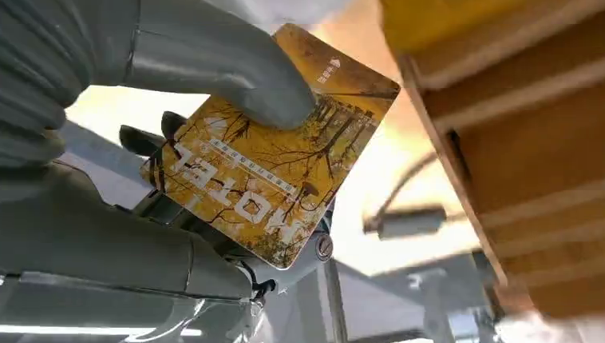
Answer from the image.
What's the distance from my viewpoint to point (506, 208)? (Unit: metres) ~0.165 m
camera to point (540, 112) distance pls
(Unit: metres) ~0.176 m
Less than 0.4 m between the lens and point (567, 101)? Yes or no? yes
